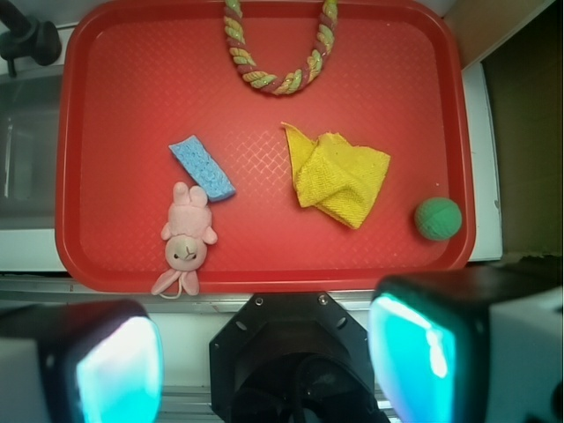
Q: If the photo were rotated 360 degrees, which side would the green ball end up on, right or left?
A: right
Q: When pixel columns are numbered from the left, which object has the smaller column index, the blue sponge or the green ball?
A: the blue sponge
